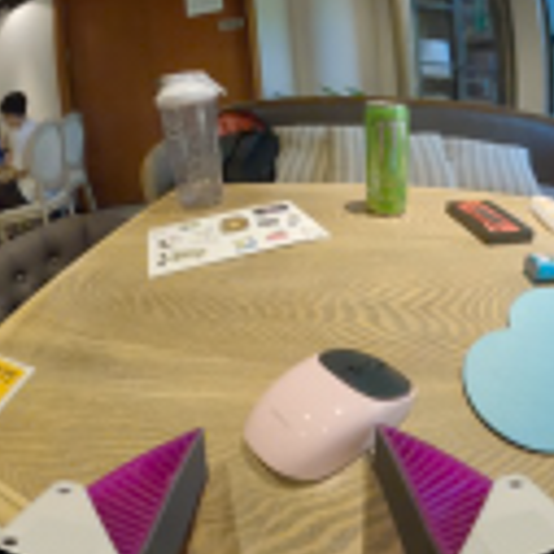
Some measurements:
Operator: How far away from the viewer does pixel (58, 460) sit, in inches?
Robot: 7.7 in
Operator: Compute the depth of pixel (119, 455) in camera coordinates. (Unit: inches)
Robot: 8.0 in
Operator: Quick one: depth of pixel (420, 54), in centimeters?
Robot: 210.2 cm
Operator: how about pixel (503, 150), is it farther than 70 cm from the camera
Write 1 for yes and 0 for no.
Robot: 1
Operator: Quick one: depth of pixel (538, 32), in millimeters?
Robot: 1560 mm
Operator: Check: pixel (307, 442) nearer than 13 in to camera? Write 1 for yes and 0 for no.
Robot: 1
